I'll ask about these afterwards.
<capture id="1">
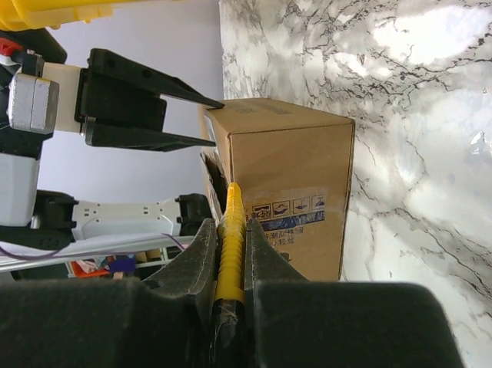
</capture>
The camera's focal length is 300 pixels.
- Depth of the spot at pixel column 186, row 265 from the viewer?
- 8.9 cm
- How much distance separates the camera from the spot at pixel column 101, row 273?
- 242.2 cm
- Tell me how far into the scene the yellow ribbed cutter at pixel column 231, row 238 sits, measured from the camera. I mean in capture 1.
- 11.4 cm
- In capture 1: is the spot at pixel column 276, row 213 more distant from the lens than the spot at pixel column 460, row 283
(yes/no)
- yes
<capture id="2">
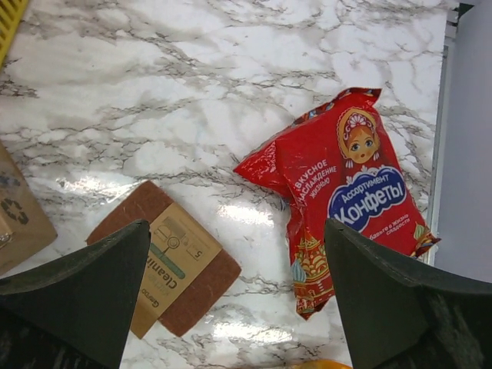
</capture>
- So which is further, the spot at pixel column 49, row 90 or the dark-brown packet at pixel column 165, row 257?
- the spot at pixel column 49, row 90
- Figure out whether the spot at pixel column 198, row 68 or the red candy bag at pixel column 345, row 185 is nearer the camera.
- the red candy bag at pixel column 345, row 185
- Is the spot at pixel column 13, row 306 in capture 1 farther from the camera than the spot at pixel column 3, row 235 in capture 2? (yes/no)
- no
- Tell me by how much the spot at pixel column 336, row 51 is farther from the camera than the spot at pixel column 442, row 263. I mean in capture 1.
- 7.4 cm
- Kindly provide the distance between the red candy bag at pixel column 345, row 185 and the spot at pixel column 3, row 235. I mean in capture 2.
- 35.4 cm
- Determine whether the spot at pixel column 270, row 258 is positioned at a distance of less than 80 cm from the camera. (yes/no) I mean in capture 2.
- yes
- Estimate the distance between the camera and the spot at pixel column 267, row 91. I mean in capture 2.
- 42.8 cm
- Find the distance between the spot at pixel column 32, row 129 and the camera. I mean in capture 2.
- 37.7 cm
